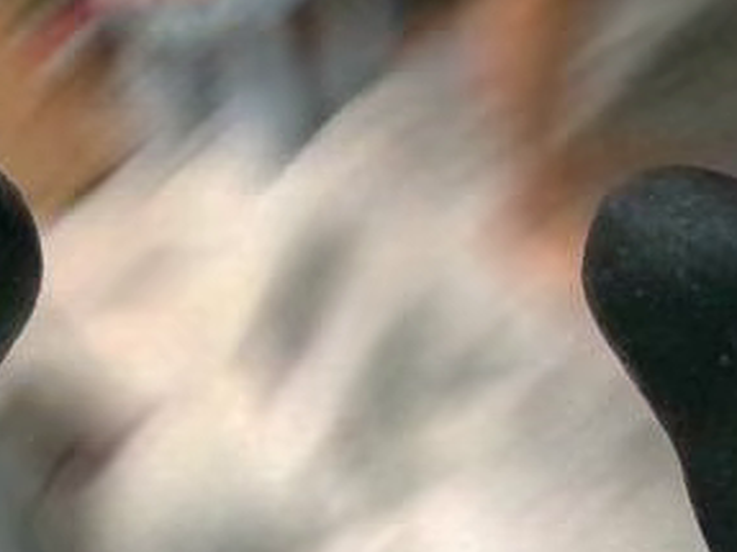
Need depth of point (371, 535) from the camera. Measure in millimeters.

Roughly 1047 millimeters

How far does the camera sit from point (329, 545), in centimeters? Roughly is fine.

Roughly 105 centimeters

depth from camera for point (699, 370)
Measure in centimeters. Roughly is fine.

Roughly 9 centimeters

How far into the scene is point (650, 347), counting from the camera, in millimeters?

Roughly 98 millimeters

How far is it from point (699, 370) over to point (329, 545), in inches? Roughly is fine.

Roughly 39 inches

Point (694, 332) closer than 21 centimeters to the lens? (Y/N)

Y

